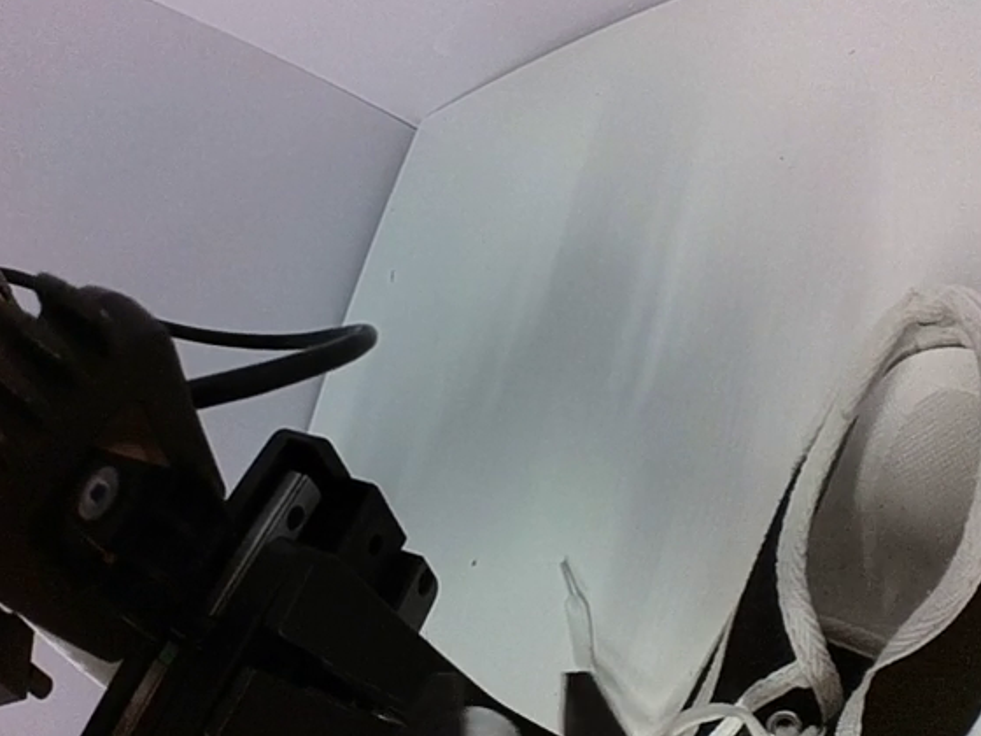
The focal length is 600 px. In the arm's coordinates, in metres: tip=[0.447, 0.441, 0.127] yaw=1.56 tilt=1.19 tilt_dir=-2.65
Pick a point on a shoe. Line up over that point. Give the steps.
Shoe: pixel (911, 661)
Spot straight below the gripper: (733, 680)
Error right in the image ≈ 0.050 m
Error up in the image ≈ -0.002 m
Image right, in the arm's axes = (cos(yaw), sin(yaw)) = (cos(1.56), sin(1.56)) = (0.011, 1.000)
Image up, in the arm's axes = (-sin(yaw), cos(yaw)) = (-1.000, 0.011)
Move = error right × image right + error up × image up = 0.050 × (0.011, 1.000) + (-0.002) × (-1.000, 0.011) = (0.003, 0.050) m
New position = tip + move = (0.447, 0.441) + (0.003, 0.050) = (0.450, 0.491) m
Distance to move = √(0.003² + 0.050²) = 0.050 m
Lined up to begin with (within 0.02 m)? 0.050 ≥ 0.02, so no
